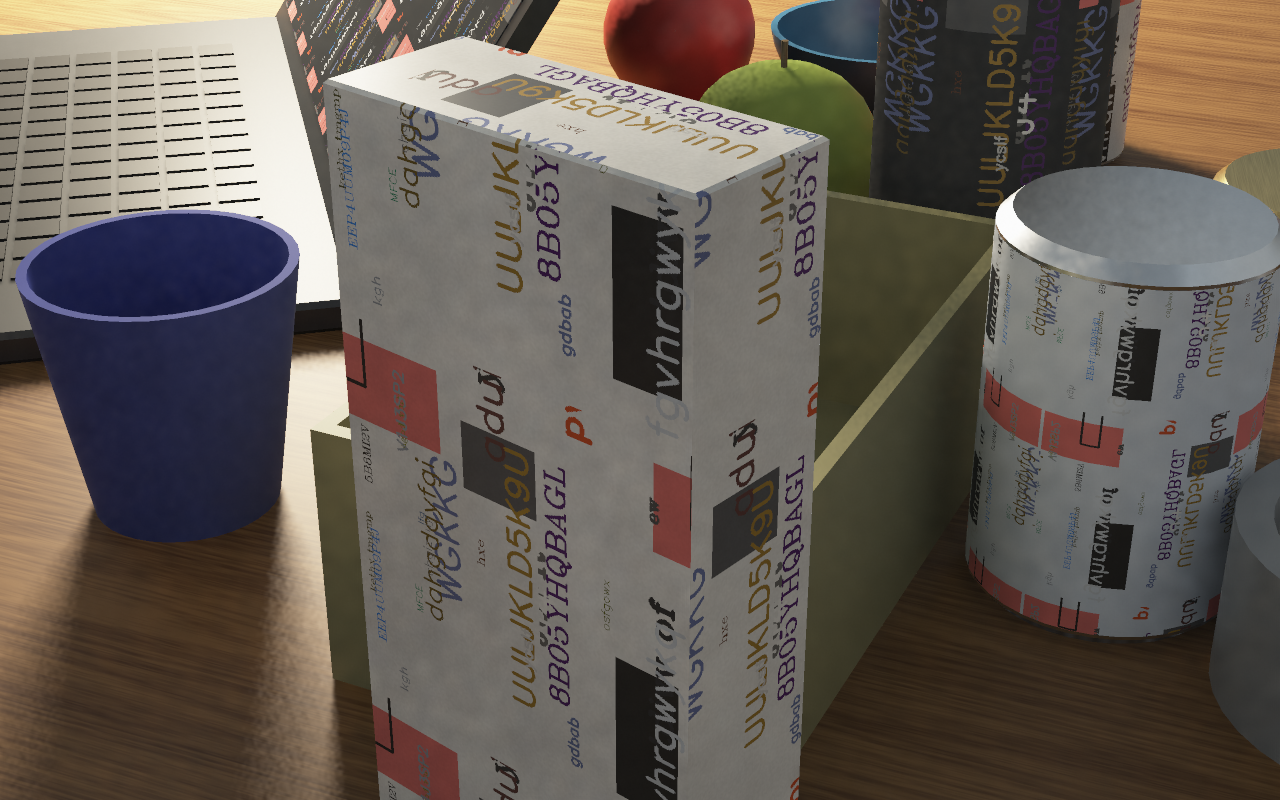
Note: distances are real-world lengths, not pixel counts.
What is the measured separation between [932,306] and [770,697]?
23.6cm

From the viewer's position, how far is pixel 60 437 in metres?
0.617

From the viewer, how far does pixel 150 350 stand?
522 millimetres

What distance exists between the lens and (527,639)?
39.6cm

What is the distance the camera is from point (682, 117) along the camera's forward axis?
35.5cm

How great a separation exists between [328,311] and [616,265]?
0.357 meters

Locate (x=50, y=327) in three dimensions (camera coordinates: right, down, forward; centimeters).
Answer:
(-16.0, -2.0, 52.7)

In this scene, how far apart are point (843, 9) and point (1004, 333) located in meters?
0.453

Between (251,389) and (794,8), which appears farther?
(794,8)

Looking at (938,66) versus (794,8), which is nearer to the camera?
(938,66)

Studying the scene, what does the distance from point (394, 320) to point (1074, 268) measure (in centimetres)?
17.7

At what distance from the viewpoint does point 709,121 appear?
35.3 centimetres

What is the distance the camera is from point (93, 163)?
2.622 feet

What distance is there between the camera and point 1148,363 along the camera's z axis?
0.473 m

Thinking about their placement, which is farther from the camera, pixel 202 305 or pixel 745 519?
pixel 202 305

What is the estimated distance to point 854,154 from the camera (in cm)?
71.7

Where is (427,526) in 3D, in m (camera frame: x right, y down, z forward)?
(-0.044, 0.026, 0.405)
